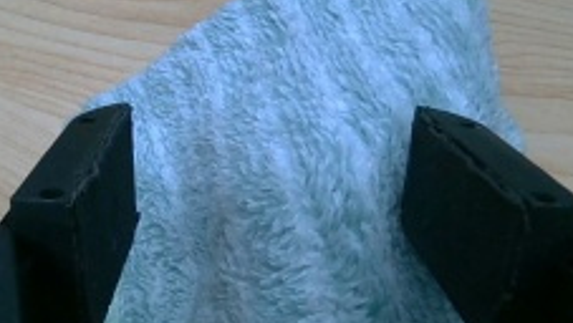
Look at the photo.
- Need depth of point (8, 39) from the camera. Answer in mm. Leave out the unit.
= 201
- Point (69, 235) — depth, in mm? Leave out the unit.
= 69
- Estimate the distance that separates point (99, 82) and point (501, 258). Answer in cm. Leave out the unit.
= 15.3
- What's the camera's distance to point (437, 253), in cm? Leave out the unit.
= 9.2
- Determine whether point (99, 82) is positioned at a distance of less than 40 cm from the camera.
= yes
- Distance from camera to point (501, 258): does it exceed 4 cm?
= yes
